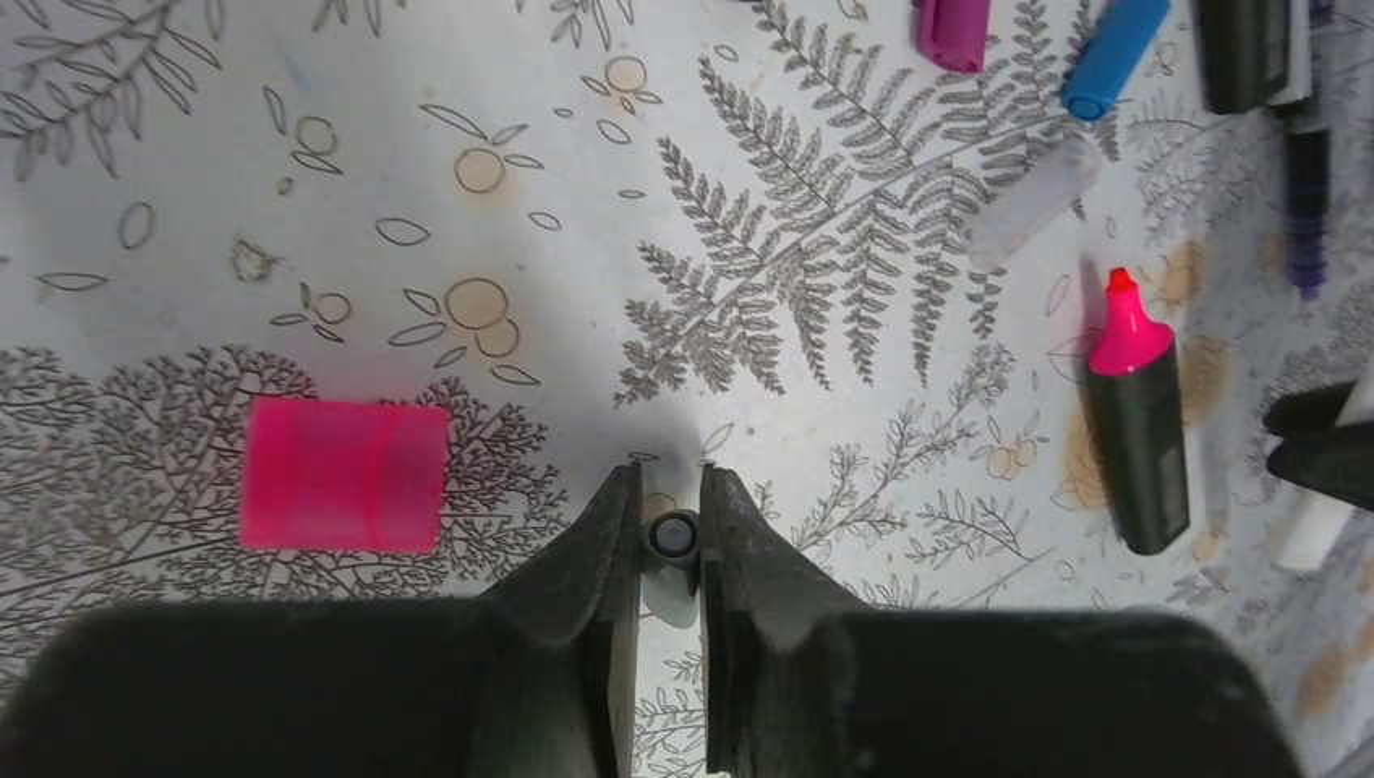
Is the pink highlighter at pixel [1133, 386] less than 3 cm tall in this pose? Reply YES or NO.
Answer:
YES.
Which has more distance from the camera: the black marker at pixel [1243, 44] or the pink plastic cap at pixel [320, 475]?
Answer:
black marker
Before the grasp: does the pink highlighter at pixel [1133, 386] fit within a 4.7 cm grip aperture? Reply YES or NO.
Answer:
YES.
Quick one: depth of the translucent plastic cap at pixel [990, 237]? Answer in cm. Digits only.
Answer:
18
